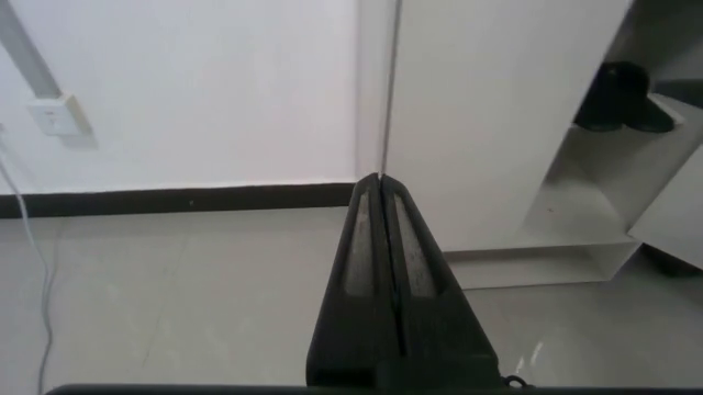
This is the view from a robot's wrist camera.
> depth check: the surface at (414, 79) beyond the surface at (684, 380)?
no
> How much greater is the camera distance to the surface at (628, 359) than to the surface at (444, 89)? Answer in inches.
10.2 inches
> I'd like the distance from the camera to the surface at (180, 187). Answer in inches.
34.3 inches
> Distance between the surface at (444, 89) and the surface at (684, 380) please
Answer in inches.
30.0 inches
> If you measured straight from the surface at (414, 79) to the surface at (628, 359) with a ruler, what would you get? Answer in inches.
29.2 inches
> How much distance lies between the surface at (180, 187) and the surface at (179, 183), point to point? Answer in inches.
0.4 inches
